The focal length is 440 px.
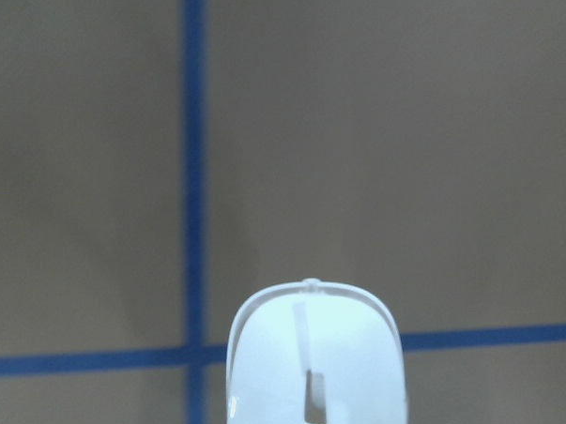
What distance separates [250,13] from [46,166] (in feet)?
0.39

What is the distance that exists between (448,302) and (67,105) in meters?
0.21

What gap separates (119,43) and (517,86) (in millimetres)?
194

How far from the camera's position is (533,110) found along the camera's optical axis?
8.77 inches

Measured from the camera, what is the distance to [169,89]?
0.663 feet

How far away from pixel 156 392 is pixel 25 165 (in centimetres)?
12.9

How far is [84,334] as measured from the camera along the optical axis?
21.5 cm

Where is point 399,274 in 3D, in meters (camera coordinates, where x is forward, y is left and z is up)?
(0.226, -0.060, -0.032)

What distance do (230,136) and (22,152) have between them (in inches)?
3.78

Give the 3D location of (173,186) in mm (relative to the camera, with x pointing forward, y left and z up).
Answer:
(210, 53, 12)

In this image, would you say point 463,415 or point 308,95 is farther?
point 463,415

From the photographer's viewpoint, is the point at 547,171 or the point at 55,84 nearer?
the point at 55,84

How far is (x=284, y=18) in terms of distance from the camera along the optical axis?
20.3 centimetres

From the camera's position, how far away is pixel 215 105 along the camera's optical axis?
20.6cm

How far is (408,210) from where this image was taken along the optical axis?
223mm

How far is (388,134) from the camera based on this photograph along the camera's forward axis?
0.22 metres

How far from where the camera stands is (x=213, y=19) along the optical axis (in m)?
0.20

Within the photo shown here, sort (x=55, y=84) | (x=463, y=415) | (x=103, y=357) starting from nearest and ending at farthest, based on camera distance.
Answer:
(x=55, y=84) < (x=103, y=357) < (x=463, y=415)

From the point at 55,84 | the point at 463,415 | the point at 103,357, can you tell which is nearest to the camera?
the point at 55,84

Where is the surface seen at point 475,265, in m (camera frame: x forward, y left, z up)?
(0.229, -0.101, -0.028)

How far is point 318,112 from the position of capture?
211mm

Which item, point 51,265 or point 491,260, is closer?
point 51,265
